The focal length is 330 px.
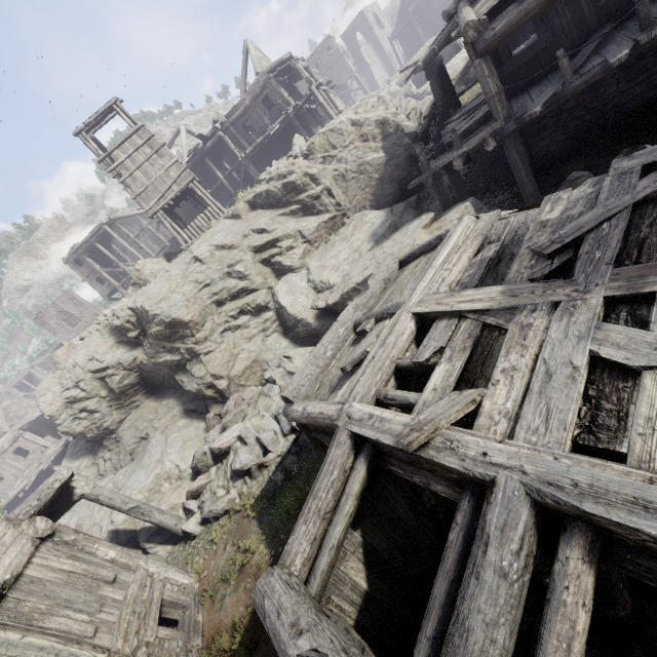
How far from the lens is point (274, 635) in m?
3.19

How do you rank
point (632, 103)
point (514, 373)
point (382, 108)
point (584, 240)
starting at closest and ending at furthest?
point (514, 373) < point (584, 240) < point (632, 103) < point (382, 108)

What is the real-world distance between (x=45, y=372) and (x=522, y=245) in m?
87.9

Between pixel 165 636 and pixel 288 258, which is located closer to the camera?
pixel 165 636

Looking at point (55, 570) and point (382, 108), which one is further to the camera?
point (382, 108)

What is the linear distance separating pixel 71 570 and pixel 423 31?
6453 cm

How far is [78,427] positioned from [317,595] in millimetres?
16885

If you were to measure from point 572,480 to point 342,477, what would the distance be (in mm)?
2545

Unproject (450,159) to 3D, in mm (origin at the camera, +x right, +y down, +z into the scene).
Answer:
(3865, -5366, 10438)

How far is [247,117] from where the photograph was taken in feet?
83.0

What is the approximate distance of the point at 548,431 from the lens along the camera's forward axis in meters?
2.71

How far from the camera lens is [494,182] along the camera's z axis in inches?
527

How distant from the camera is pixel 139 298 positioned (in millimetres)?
14352

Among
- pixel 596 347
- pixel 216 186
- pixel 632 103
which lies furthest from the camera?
pixel 216 186

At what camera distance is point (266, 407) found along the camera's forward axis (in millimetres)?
11625

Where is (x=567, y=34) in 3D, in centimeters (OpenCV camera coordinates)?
(692, -853, 952)

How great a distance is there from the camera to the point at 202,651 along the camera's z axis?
7.36 metres

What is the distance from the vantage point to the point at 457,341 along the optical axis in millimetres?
4332

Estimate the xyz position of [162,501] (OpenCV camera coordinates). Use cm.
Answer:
(-582, 608, 1154)

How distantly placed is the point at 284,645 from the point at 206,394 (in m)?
11.2

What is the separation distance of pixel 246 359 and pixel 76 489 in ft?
21.5

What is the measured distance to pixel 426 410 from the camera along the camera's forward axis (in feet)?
12.1

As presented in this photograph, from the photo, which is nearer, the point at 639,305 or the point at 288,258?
the point at 639,305
